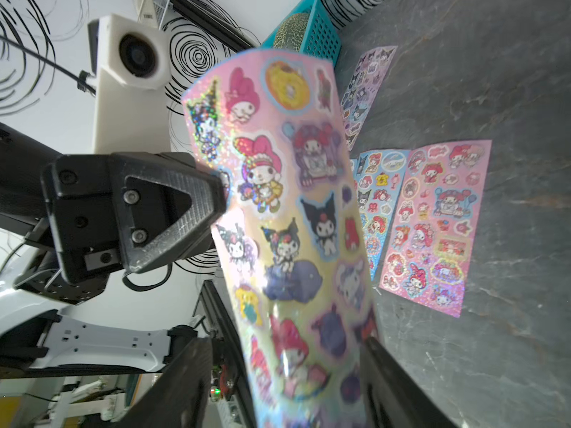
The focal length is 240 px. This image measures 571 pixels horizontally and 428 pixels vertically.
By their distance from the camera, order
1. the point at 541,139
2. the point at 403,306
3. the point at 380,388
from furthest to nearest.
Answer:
the point at 403,306 > the point at 541,139 > the point at 380,388

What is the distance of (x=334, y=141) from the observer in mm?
103

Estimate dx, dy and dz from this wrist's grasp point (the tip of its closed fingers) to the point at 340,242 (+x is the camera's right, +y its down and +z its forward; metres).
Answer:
(0.022, -0.039, 0.002)

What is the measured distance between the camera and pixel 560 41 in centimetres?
21.9

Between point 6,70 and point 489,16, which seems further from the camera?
point 6,70

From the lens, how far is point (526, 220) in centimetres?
20.7

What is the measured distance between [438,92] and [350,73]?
0.694 feet

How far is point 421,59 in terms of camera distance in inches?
13.45

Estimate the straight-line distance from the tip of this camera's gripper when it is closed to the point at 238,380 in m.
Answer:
0.500

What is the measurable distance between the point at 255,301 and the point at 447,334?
0.744 ft

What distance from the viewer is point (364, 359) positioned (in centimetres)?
9.3

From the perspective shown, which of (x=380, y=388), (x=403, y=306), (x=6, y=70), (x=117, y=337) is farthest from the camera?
(x=6, y=70)

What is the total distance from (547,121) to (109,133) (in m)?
0.350

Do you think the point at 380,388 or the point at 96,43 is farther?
the point at 96,43

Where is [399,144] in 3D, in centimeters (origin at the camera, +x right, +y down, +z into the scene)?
(15.9, -9.1, 33.4)

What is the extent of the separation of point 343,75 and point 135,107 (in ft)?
1.487

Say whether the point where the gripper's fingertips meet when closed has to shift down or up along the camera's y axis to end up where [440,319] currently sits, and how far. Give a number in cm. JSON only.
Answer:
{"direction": "down", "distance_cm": 4.7}

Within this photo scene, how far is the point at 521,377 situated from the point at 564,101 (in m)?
0.217

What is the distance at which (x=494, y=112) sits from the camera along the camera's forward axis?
24.8 centimetres

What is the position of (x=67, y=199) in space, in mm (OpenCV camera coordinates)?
(-117, -7, 128)

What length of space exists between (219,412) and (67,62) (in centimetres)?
86.1

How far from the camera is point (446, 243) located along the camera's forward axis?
250mm

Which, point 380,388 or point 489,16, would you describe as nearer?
point 380,388

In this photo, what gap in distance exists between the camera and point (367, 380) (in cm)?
9.0

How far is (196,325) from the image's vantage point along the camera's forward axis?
79.0cm

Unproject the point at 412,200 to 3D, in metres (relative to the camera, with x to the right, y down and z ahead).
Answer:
(0.155, -0.016, 0.292)

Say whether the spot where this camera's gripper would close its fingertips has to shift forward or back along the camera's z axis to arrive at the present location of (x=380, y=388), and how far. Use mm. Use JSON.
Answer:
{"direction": "back", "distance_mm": 19}
